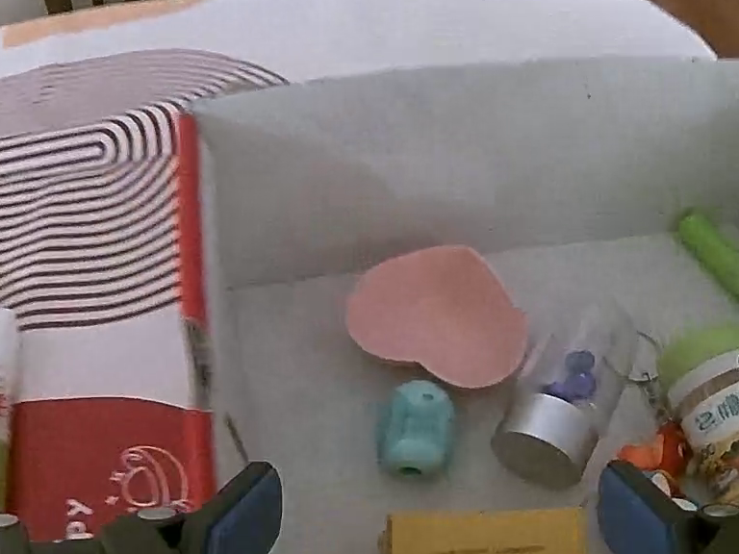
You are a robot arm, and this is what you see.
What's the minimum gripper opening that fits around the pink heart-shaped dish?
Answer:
The pink heart-shaped dish: about 7.5 centimetres.
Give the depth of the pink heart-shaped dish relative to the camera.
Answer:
Close to 30.1 centimetres.
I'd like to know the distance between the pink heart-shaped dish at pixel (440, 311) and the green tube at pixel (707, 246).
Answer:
Estimated: 14.6 centimetres.
